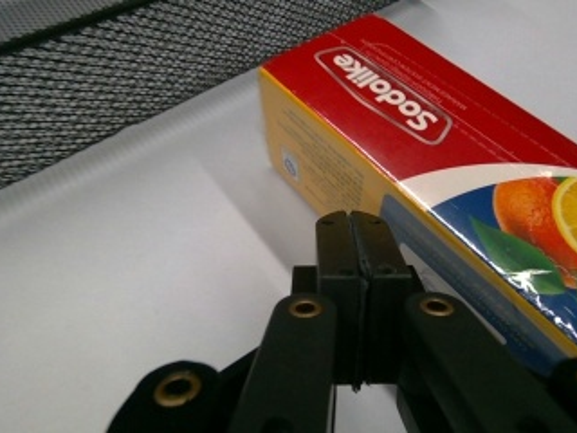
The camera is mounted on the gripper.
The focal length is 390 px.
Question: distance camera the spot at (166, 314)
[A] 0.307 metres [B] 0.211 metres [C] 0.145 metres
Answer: [C]

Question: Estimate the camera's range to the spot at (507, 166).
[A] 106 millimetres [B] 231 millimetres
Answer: [A]

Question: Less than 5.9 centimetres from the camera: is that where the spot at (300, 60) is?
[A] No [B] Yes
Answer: [A]

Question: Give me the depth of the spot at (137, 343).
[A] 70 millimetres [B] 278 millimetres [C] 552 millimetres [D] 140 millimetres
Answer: [D]

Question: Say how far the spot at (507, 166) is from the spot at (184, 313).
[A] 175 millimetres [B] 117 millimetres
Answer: [B]

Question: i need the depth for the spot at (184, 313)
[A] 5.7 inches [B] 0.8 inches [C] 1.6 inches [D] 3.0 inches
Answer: [A]

